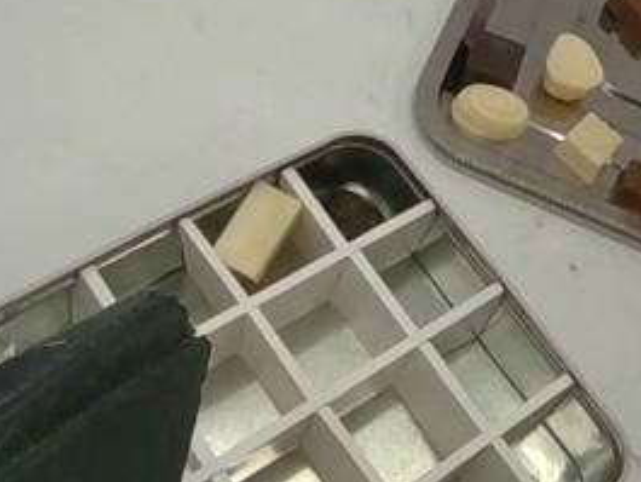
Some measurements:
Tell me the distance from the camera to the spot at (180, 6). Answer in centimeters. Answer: 53.0 centimetres.
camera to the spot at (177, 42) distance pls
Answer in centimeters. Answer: 51.9 centimetres.
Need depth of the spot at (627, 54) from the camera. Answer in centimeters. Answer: 55.9 centimetres.
